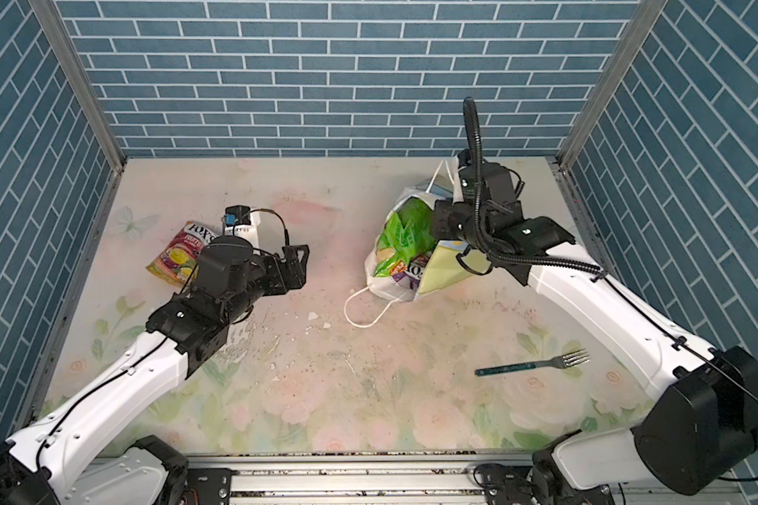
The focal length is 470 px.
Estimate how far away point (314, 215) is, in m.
1.133
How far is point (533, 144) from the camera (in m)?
1.257
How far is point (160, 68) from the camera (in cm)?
107.5
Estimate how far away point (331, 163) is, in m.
1.251
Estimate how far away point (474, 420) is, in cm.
82.9
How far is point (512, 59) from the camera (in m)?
1.065
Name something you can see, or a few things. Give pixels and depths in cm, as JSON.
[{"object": "teal handled fork", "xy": [567, 360], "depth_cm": 88.1}]
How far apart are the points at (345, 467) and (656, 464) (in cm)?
47.8
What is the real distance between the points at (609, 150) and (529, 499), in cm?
77.4
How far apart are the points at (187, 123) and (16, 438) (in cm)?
87.9
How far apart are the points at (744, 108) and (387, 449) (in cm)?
80.3
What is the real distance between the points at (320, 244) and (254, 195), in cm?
22.3
